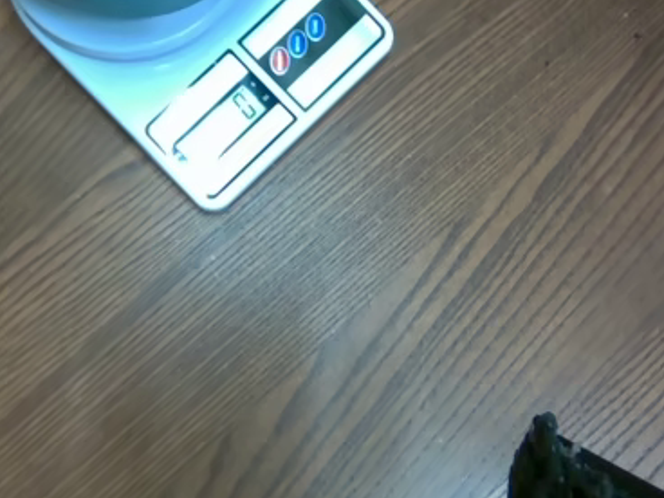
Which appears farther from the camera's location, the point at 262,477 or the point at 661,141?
the point at 661,141

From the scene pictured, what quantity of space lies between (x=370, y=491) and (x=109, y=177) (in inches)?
9.12

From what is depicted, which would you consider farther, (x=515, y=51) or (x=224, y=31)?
(x=515, y=51)

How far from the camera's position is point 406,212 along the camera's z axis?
0.35 metres

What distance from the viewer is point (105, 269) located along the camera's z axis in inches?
12.74

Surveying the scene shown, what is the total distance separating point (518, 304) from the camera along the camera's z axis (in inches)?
13.84

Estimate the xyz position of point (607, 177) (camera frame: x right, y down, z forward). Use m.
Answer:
(0.157, -0.041, 0.368)

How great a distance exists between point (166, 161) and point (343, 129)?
0.11m

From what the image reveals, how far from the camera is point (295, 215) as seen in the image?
34.1cm

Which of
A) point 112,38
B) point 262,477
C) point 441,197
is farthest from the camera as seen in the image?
point 441,197

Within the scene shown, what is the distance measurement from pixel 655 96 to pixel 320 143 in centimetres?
20.1

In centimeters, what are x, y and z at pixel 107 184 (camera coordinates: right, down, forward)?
(-13.2, -3.8, 33.0)

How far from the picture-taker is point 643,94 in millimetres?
377

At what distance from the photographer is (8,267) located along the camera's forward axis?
31.6cm

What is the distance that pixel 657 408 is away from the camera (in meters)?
0.35

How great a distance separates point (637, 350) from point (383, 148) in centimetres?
18.2

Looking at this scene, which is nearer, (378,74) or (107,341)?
(107,341)

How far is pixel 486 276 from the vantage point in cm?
35.1

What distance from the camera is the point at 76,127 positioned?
0.33 metres

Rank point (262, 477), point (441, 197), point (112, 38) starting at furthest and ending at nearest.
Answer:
1. point (441, 197)
2. point (262, 477)
3. point (112, 38)

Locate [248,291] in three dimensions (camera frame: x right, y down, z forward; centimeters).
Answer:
(-4.9, 2.4, 33.3)

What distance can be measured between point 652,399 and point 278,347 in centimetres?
20.9

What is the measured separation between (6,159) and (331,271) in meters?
0.20
